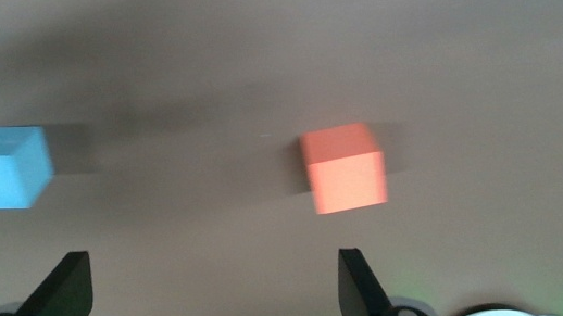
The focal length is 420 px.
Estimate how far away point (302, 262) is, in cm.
51.5
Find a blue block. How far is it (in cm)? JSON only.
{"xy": [2, 167], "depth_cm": 38.6}
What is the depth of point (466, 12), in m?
0.38
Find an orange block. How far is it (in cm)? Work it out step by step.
Pixel: (342, 155)
Opposite edges: (337, 127), (353, 207)
Size in the image = √((353 - 337)² + (207 - 127)²) = 82 px
Real size ≈ 8.0 cm
Depth = focal length · real size / size in the image = 420 · 8.0 / 82 = 41.0 cm
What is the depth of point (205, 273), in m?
0.52
